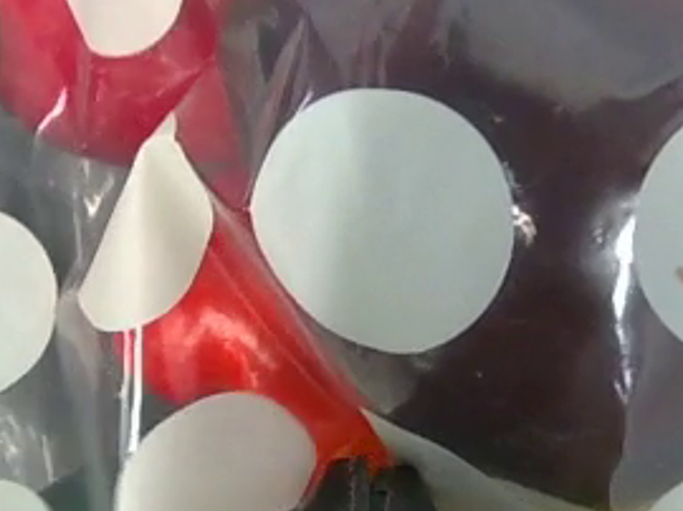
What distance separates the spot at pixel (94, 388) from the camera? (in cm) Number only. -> 15.0
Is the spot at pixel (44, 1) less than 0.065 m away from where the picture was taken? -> nope
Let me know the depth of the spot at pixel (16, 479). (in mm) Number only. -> 154
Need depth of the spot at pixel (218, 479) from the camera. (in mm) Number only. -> 142
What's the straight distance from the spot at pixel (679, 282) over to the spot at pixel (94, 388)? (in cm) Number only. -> 8.6
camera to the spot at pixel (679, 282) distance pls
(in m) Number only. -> 0.132
